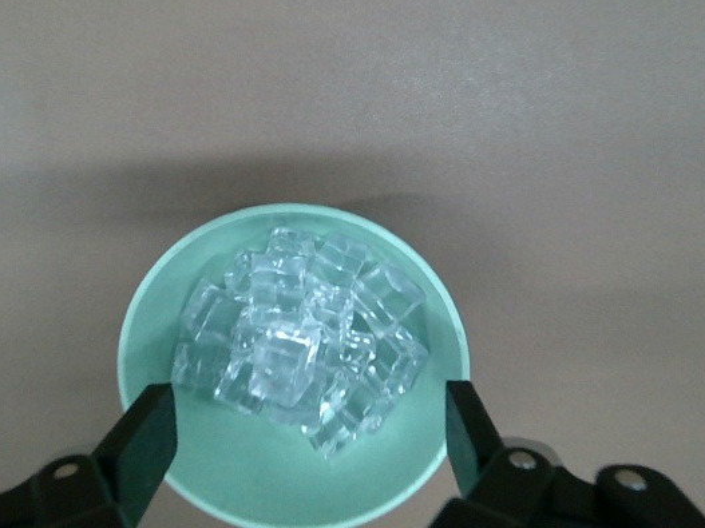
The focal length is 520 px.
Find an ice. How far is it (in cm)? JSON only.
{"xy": [387, 294], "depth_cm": 21.4}
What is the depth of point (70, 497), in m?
0.098
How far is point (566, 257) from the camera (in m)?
0.241
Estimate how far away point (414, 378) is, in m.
0.219
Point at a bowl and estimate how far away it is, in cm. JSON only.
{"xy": [244, 468], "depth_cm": 22.1}
